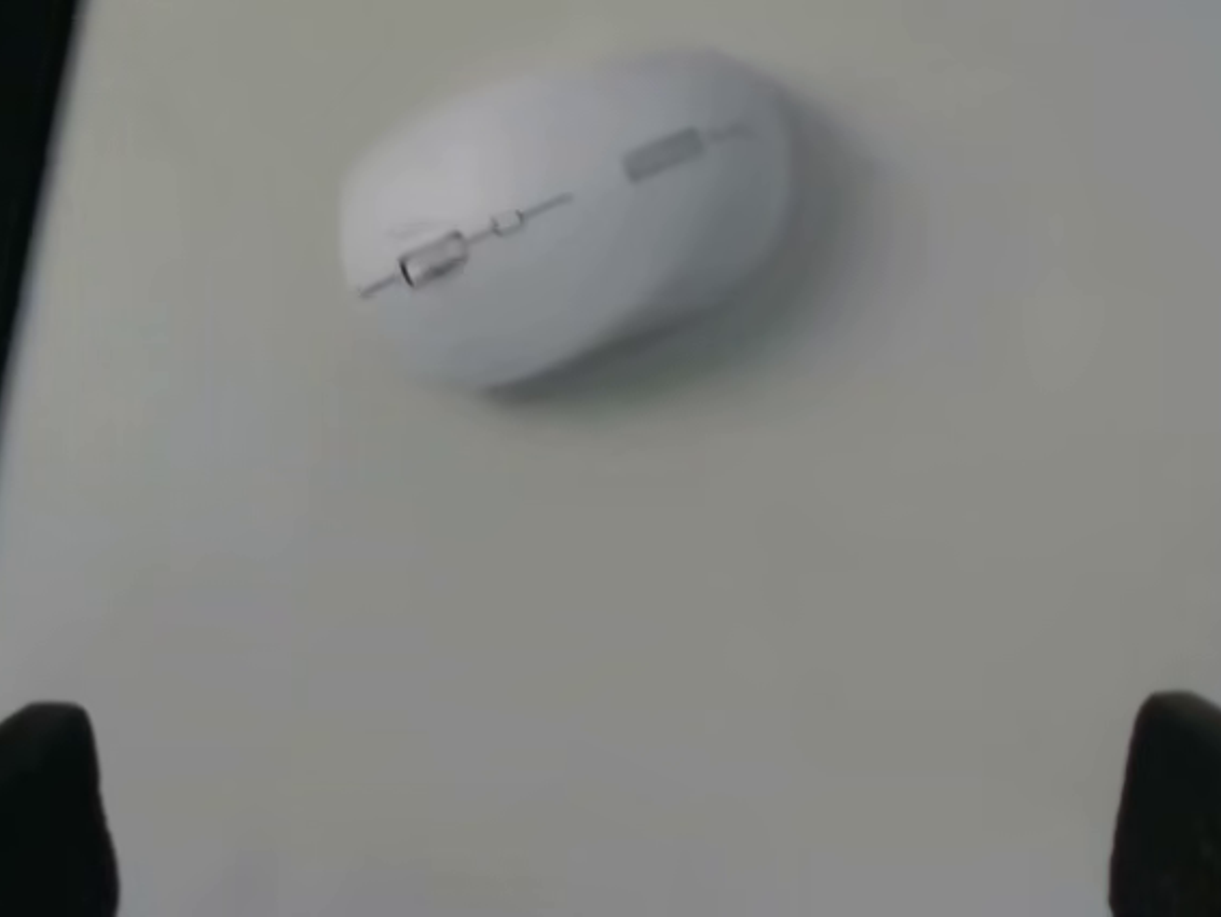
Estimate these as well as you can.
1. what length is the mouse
around 0.105 metres
